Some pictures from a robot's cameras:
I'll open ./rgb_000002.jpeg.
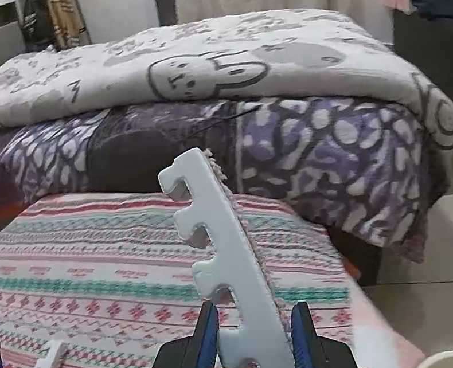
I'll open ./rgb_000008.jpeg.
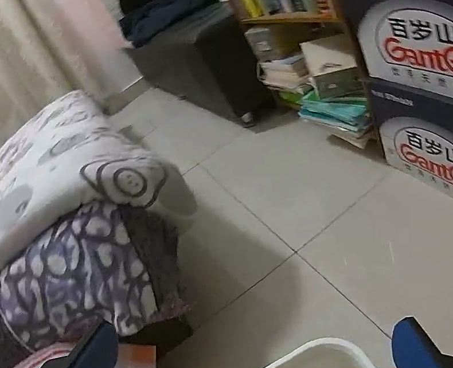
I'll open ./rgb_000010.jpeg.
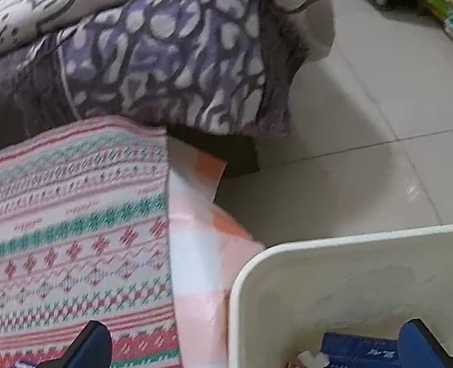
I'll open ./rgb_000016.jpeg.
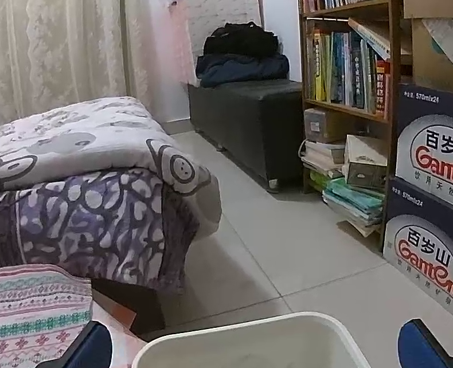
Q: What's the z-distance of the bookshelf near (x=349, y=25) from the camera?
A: 36.4 inches
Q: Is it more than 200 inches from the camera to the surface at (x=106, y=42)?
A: no
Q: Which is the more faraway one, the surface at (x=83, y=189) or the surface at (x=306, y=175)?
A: the surface at (x=306, y=175)
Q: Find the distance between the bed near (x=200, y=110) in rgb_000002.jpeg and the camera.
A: 21.8 inches
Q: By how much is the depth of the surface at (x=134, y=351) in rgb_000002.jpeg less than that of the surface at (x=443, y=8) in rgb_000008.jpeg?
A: 4.4 inches
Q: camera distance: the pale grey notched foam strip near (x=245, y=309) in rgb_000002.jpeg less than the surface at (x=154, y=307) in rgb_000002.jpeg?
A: yes
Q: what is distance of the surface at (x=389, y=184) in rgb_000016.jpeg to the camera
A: 32.5 inches
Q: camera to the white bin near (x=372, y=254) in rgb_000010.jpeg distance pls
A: 9.8 inches
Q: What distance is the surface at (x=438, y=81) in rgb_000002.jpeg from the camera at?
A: 53.8 inches
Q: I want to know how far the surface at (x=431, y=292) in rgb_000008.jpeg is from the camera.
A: 20.7 inches
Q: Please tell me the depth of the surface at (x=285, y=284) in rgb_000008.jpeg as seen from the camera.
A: 27.4 inches
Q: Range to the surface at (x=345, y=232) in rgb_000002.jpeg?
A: 19.5 inches
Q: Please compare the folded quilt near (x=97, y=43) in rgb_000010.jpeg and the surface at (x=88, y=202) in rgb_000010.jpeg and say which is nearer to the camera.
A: the surface at (x=88, y=202) in rgb_000010.jpeg
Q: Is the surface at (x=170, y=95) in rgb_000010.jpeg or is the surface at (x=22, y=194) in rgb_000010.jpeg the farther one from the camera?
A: the surface at (x=170, y=95) in rgb_000010.jpeg
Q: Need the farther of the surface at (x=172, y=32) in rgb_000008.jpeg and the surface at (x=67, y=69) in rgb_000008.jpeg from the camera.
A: the surface at (x=67, y=69) in rgb_000008.jpeg
